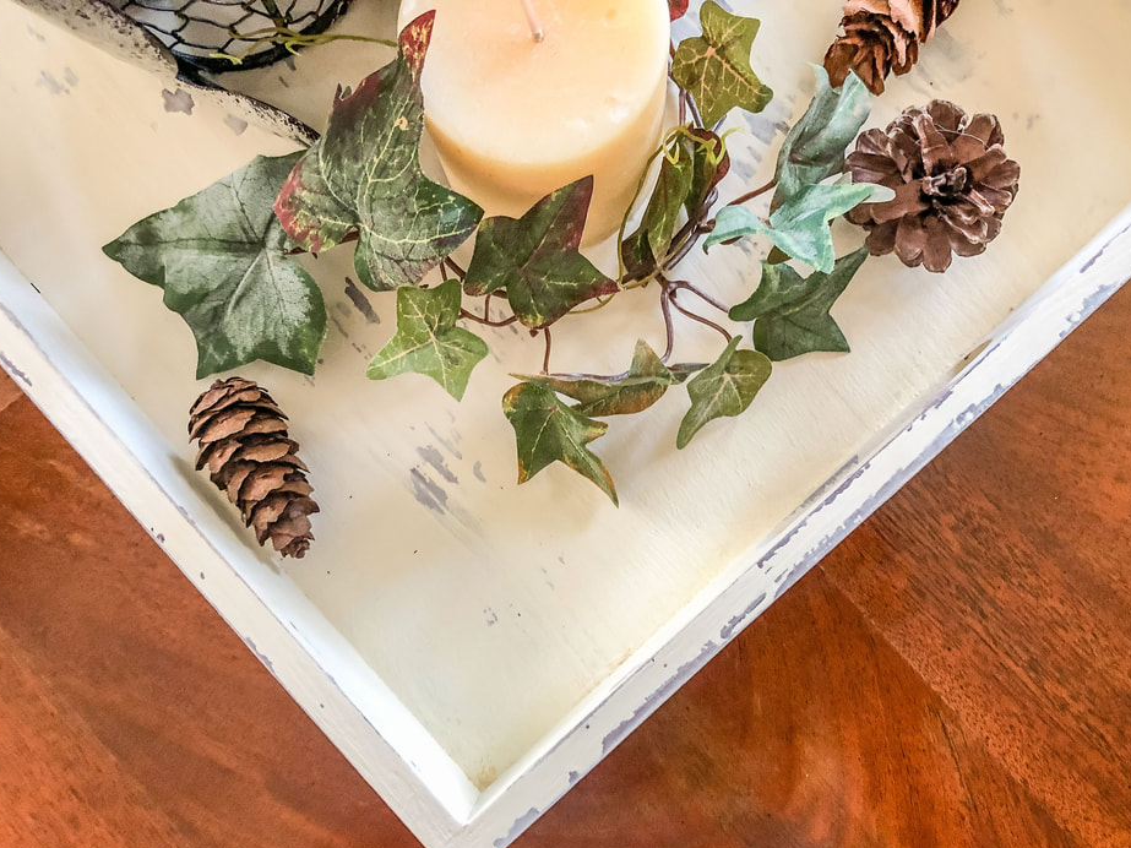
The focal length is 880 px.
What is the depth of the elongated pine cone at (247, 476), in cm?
36.7
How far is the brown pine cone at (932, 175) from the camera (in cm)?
36.8
